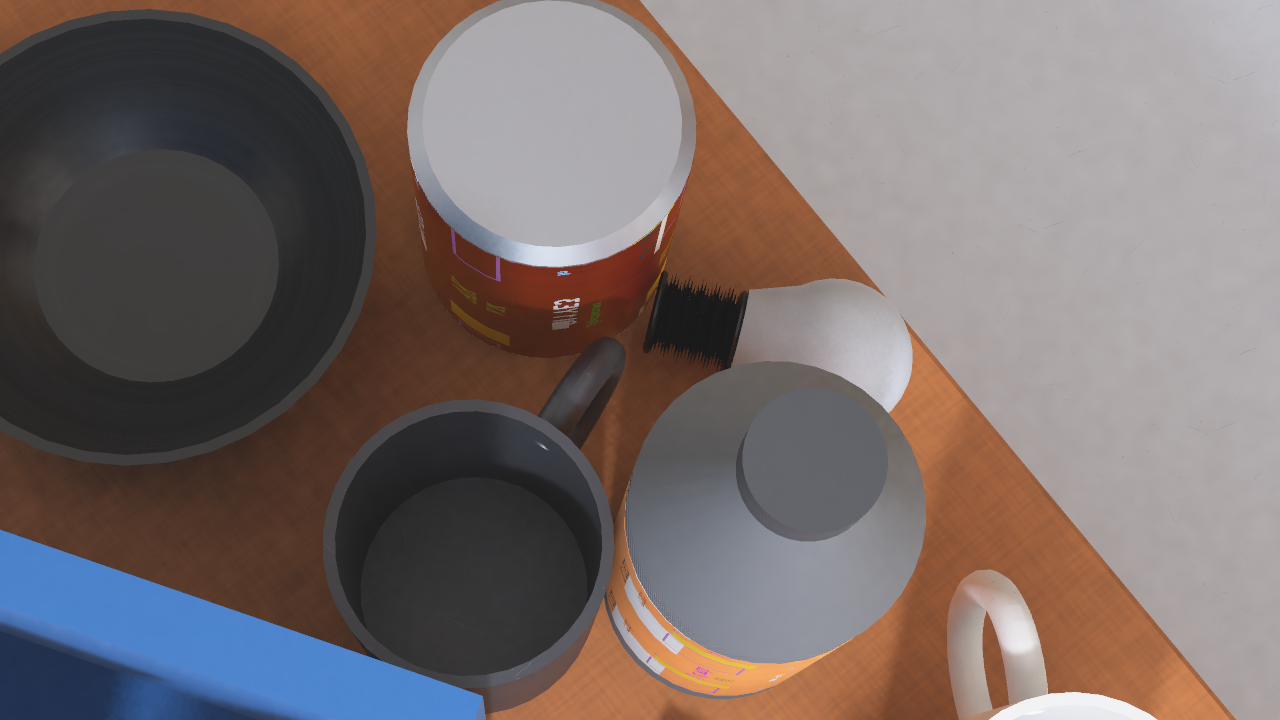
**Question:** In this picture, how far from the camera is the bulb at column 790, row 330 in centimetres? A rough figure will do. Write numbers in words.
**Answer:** sixty-one centimetres

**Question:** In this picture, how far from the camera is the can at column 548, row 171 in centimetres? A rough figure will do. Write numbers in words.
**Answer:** fifty-four centimetres

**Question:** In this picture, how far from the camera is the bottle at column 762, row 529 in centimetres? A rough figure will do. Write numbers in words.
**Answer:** forty-six centimetres

